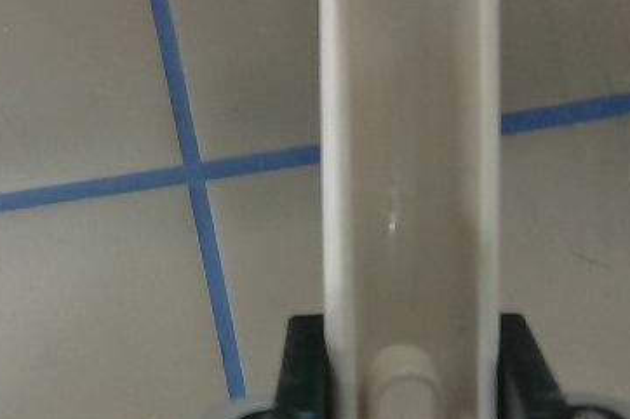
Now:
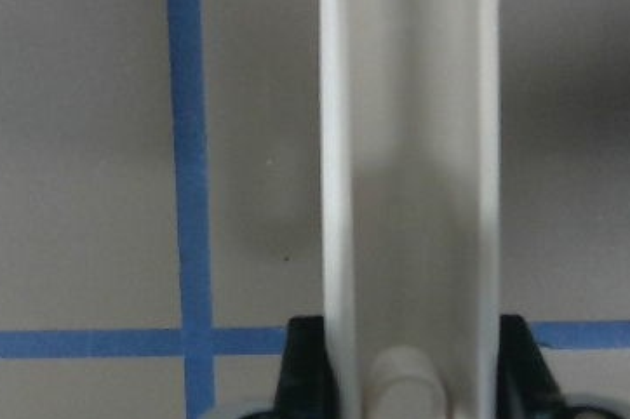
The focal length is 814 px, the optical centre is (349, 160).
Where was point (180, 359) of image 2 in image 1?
[184, 187]
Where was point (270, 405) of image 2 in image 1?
on the gripper
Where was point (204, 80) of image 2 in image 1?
[171, 6]
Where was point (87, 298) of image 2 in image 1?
[127, 154]
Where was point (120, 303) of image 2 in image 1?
[146, 154]
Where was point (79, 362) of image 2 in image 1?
[128, 197]
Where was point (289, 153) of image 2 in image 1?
[226, 42]
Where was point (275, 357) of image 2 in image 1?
[241, 178]
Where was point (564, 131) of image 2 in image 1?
out of view
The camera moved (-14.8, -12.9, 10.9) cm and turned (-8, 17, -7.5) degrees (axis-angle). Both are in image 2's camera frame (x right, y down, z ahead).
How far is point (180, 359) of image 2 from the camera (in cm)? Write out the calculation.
Same point in image 1: (184, 187)
Lens distortion: small
With the camera's turn undone = (184, 187) rotated by (8, -17, 7.5) degrees = (-89, 27)
Shift in y = 27 - 359 = -332 px
Pixels from centre = 27 - 160 = -133 px
Depth = (focal length · move down - pixels from centre · move ahead) / shift = (814 · (-12.9) - (-133) · 10.9) / (-332) = (-10500.6 - (-1449.7)) / (-332) = -9050.9 / (-332) = 27.3 cm
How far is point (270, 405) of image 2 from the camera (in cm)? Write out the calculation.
Same point in image 1: it moves with the camera, so can't triangulate
Depth ≈ 11.8 cm
